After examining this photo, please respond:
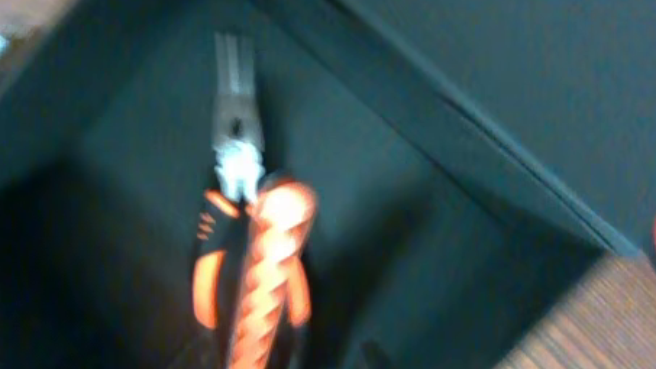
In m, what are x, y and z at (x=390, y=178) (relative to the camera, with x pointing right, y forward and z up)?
(0.030, 0.237, 0.003)

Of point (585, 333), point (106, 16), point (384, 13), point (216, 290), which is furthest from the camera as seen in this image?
point (585, 333)

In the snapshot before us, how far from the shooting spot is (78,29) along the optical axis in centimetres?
16.9

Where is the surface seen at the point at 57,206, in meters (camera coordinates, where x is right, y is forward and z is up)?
(-0.142, 0.233, -0.011)

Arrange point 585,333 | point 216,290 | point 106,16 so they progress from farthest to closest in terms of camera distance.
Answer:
point 585,333 → point 216,290 → point 106,16

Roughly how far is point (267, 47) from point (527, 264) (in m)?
0.160

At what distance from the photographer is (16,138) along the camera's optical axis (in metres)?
0.186

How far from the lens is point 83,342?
0.698 feet

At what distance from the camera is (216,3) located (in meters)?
0.234

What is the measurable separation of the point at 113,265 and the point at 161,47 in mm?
115

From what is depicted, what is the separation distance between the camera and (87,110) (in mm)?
220

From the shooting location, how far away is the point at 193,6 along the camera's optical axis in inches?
9.18

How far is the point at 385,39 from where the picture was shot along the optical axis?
156 millimetres

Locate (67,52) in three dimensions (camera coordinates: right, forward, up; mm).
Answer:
(-101, 173, 51)

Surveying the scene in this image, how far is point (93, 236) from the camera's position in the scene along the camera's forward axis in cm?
23.4

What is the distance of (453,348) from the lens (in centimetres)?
21.1

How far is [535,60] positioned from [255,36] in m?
0.130

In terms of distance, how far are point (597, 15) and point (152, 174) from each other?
20.7 centimetres

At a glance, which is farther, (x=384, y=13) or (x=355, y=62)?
(x=355, y=62)

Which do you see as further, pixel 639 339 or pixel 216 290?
pixel 639 339

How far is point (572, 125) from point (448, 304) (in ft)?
0.361

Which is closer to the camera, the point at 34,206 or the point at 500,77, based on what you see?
the point at 500,77

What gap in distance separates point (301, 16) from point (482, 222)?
0.427 ft
